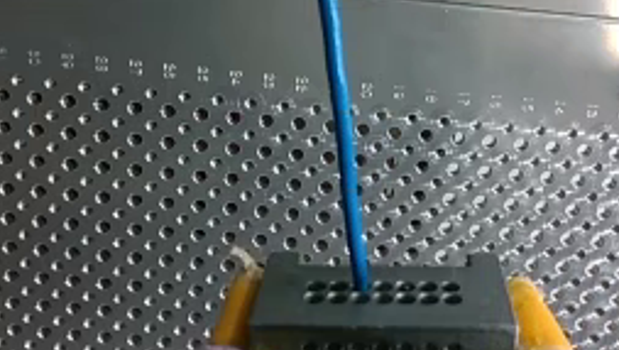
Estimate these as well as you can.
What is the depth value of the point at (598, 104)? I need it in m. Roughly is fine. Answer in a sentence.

The point at (598, 104) is at a depth of 0.44 meters.

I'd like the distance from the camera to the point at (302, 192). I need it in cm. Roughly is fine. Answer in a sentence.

The point at (302, 192) lies at roughly 47 centimeters from the camera.

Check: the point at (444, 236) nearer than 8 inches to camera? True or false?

False.

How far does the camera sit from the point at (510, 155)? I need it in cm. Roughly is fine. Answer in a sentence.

Seen from the camera, the point at (510, 155) lies at a depth of 45 centimeters.

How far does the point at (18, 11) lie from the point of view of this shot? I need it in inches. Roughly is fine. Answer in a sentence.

In this image, the depth of the point at (18, 11) is roughly 18 inches.

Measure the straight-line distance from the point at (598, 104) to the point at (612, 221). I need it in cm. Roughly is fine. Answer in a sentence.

Going straight from the point at (598, 104) to the point at (612, 221) covers 8 centimeters.

